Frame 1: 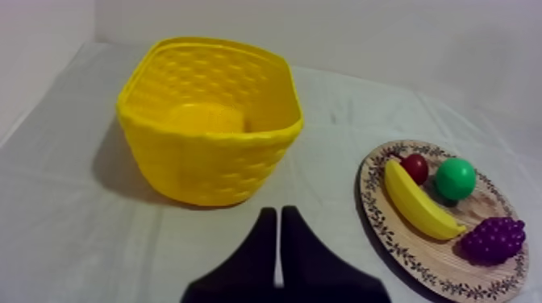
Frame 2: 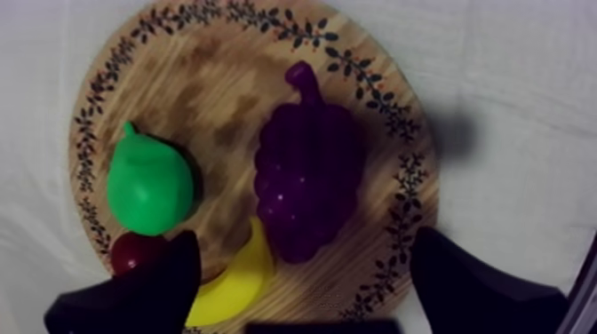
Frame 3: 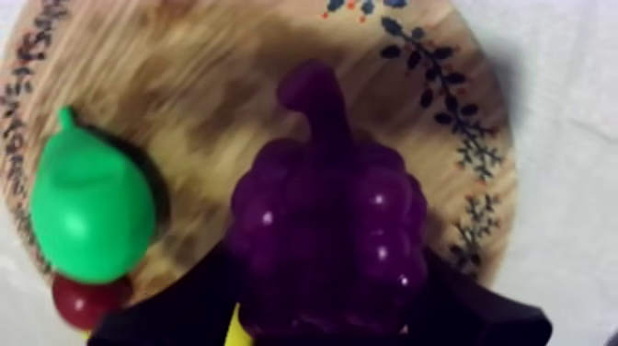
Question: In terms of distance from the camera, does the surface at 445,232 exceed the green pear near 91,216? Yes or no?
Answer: yes

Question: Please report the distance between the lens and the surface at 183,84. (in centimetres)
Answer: 15.8 cm

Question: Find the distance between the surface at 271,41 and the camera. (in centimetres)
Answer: 14.4 cm

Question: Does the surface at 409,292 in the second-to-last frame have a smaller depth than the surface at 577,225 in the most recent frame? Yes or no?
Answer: no

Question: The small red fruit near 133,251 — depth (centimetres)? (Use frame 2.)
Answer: 25.4 cm

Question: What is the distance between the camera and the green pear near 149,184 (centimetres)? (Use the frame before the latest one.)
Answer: 21.4 cm

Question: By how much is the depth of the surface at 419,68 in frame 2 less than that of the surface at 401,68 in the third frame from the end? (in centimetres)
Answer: 49.2 cm

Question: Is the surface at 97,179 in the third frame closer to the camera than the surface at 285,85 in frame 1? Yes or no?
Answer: yes

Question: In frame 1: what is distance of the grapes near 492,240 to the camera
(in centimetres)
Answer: 32.8 cm

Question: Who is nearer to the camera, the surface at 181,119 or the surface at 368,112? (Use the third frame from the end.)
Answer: the surface at 181,119

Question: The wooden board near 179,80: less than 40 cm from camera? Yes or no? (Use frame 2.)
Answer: yes

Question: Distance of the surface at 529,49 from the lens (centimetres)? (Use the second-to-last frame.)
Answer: 19.5 cm

